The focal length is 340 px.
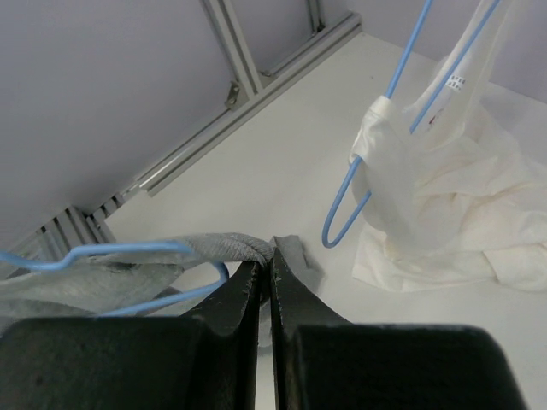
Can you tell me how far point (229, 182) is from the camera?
0.642 metres

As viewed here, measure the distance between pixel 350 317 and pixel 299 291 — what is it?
405 millimetres

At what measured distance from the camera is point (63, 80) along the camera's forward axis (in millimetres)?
552

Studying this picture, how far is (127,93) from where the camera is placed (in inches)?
24.69

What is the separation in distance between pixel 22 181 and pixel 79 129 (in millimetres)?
142

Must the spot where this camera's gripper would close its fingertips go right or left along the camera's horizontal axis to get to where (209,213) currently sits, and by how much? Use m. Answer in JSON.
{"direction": "left", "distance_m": 0.113}

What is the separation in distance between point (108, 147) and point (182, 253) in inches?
25.01

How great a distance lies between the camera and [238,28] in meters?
0.573

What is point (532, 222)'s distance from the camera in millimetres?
403

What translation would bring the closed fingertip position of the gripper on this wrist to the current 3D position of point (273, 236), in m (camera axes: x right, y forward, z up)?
(0.003, 0.411, -0.027)

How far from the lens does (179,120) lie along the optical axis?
2.410 ft

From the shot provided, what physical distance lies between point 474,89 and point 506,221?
17.4cm

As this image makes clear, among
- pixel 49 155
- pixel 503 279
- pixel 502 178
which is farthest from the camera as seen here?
pixel 49 155

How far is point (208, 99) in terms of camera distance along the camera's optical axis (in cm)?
74.9

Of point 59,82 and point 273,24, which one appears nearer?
point 59,82

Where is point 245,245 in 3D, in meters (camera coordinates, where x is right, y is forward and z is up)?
(-0.010, 0.126, -0.014)

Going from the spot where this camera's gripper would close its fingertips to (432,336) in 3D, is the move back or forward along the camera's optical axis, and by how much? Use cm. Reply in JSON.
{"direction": "back", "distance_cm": 11.6}

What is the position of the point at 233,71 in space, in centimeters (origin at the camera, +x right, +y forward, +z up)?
(-7.6, 63.8, 26.1)

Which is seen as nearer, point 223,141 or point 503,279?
point 503,279

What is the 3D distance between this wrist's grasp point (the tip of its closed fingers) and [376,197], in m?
0.110

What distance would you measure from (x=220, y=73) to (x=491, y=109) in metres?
0.534

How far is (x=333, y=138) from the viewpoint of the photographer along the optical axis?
0.631 m

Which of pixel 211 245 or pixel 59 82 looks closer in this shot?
pixel 211 245

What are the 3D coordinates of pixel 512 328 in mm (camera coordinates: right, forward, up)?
(298, 412, -150)

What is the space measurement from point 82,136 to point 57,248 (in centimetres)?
23.1

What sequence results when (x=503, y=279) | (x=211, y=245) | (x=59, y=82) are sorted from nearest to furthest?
(x=211, y=245) < (x=503, y=279) < (x=59, y=82)

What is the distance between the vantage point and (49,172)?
62.9 centimetres
